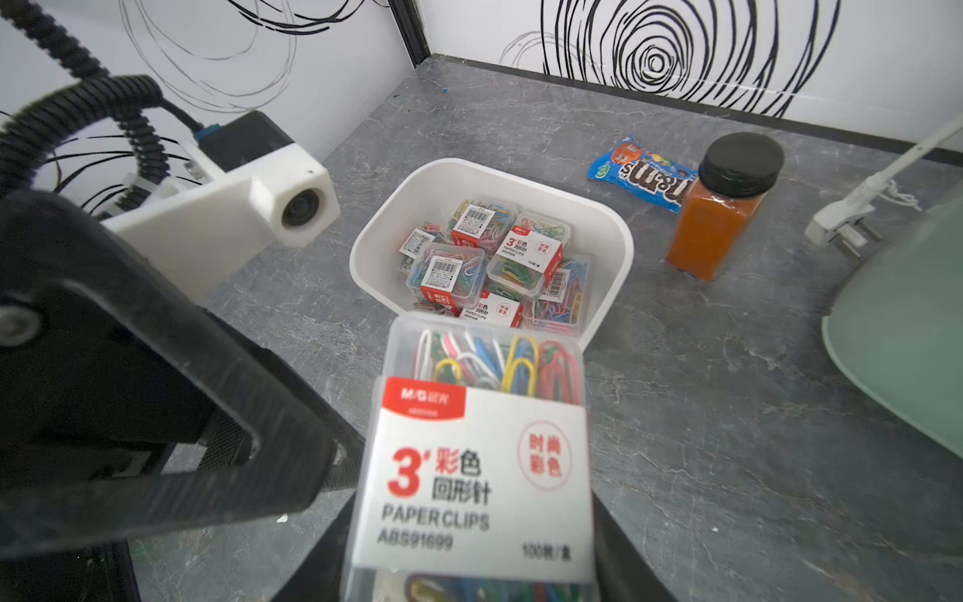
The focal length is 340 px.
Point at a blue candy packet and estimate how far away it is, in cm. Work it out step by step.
Location: (633, 168)
Opposite edges: (634, 193), (651, 152)
Span in pixels = sqrt((651 - 634)^2 + (193 - 152)^2) = 44 px
Actual span ≈ 4.4 cm
Distance = focal length * actual span / span in pixels = 340 * 4.4 / 44 = 34.0 cm
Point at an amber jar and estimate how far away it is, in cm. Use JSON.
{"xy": [740, 166], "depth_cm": 21.2}
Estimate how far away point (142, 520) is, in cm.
6.3
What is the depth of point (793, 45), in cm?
32.8
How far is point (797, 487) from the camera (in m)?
0.216
